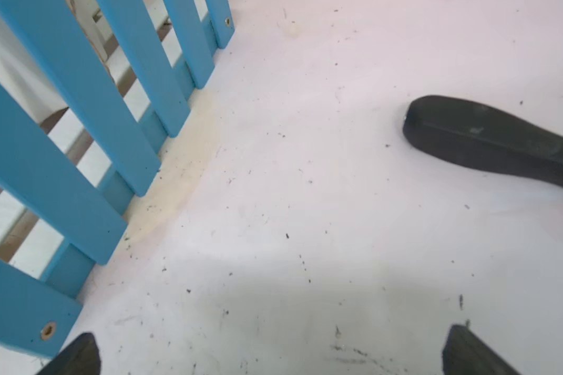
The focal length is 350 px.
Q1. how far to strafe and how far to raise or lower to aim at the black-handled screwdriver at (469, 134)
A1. 89 mm to the right, then 23 mm up

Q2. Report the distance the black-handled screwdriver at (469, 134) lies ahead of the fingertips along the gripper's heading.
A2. About 82 mm

